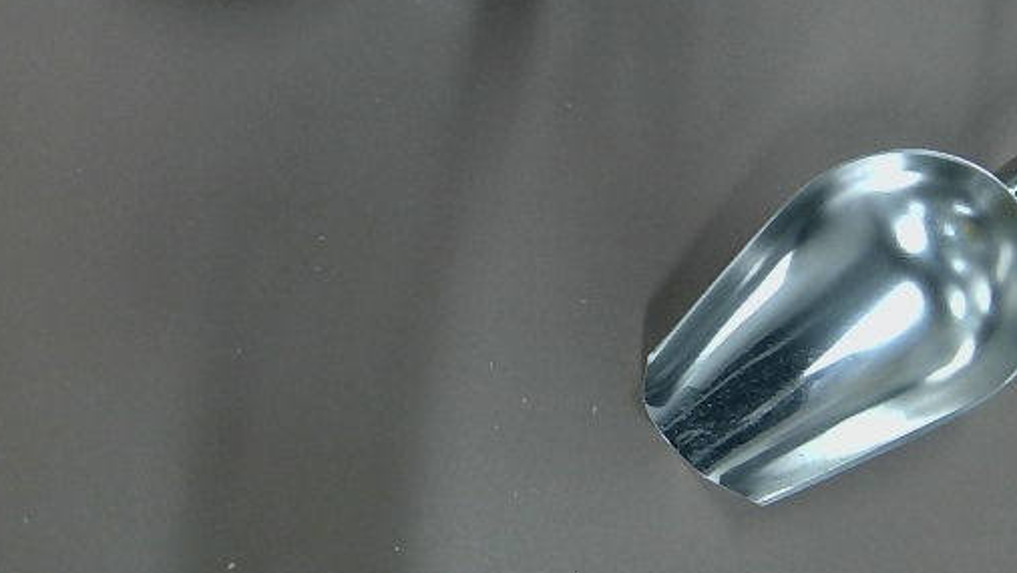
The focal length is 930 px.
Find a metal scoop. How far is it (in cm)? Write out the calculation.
Pixel: (887, 302)
Endpoints: (850, 162), (968, 406)
Span in pixels = √((968 − 850)² + (406 − 162)²) = 271 px
True span ≈ 9.9 cm
Distance = focal length × true span ÷ span in pixels = 930 × 9.9 ÷ 271 = 34.0 cm
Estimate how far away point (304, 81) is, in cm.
36.8
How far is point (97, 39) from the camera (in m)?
0.369
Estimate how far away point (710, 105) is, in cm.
36.7
